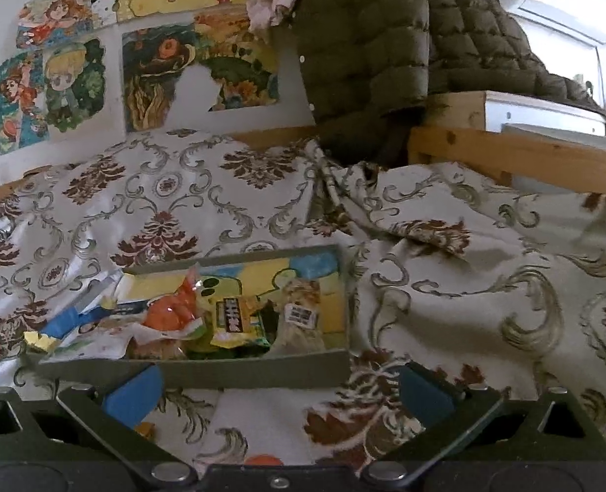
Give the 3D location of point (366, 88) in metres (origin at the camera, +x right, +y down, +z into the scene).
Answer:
(0.150, -0.367, 0.794)

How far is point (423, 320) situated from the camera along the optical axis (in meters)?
0.317

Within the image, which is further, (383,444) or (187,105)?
(187,105)

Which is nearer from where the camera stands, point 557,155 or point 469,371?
point 469,371

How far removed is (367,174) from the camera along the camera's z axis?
2.448 feet

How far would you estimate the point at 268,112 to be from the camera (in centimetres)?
120.3

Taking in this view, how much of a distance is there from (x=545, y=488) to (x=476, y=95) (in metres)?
0.642

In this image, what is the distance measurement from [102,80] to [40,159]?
0.372m

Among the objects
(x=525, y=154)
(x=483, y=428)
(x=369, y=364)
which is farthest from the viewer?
(x=525, y=154)

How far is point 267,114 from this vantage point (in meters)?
1.204

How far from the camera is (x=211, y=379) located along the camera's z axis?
0.300 metres

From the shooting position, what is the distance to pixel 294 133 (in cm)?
118.4

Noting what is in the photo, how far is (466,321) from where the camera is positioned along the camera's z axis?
10.95 inches

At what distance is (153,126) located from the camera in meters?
1.140

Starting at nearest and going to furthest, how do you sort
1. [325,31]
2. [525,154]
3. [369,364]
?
[369,364]
[525,154]
[325,31]

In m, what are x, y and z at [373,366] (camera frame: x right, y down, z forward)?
(0.065, 0.108, 0.318)

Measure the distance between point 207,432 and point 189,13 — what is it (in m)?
1.272

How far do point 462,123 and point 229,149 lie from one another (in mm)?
523

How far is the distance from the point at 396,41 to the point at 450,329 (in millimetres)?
610

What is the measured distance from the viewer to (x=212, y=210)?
0.708m

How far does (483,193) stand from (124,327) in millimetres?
485

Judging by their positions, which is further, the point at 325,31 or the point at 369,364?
the point at 325,31

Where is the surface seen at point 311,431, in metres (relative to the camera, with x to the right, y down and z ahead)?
(0.008, 0.138, 0.251)
